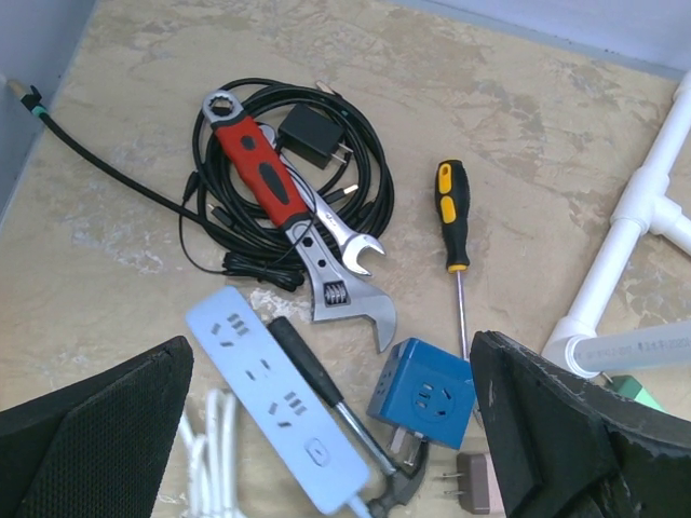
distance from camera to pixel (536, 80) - 48.6 cm
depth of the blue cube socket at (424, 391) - 31.0 cm
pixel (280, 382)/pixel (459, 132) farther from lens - pixel (459, 132)
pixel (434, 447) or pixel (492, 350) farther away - pixel (434, 447)
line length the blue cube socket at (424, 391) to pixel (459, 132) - 26.2 cm
